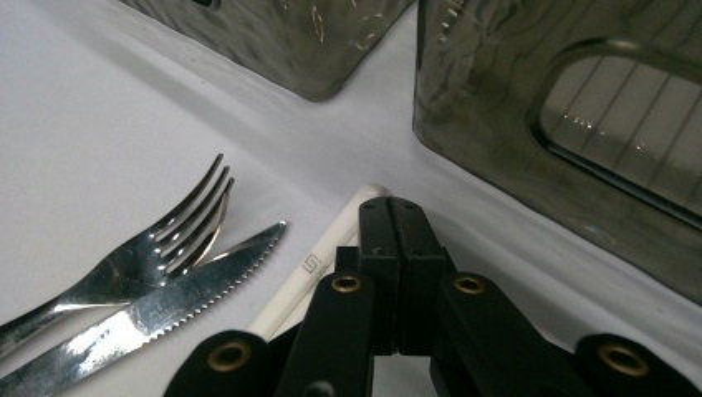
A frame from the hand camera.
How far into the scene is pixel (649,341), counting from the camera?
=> Around 93 millimeters
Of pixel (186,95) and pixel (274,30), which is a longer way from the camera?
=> Pixel (186,95)
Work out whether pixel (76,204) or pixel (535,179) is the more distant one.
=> Pixel (76,204)
